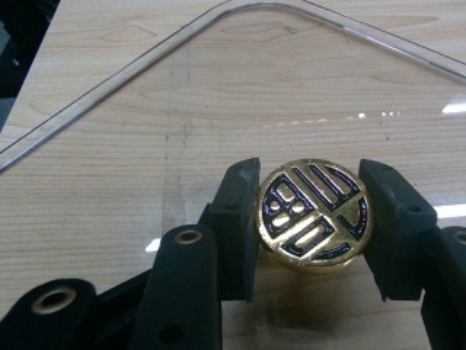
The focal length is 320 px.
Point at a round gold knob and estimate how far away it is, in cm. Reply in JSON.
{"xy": [315, 213], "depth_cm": 7.5}
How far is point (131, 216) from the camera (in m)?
0.122
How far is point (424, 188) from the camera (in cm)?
13.0
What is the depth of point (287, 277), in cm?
11.0
